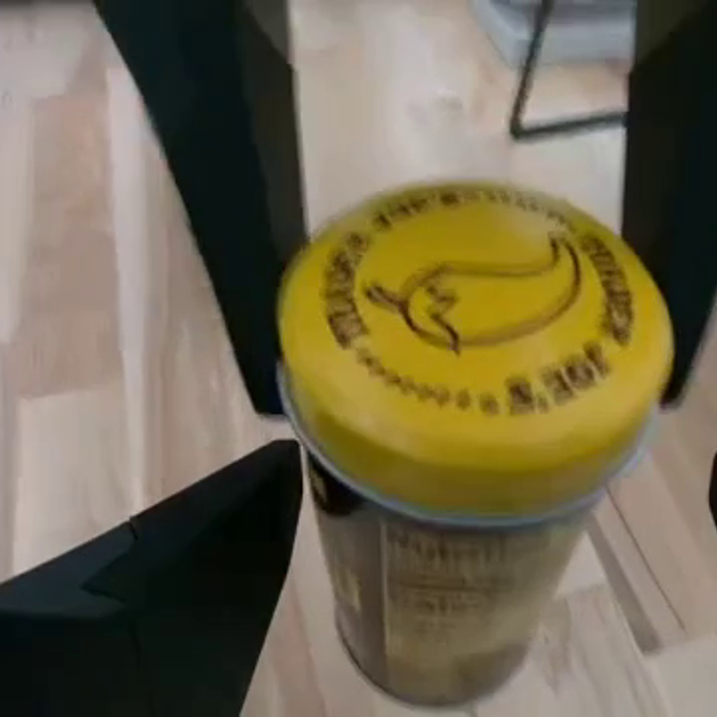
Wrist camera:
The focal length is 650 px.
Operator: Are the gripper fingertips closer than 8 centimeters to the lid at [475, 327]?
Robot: Yes
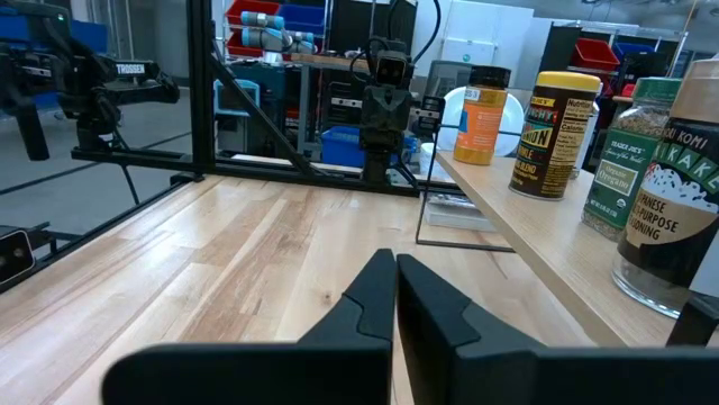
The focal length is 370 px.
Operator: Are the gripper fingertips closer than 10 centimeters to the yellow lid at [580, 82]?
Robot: No
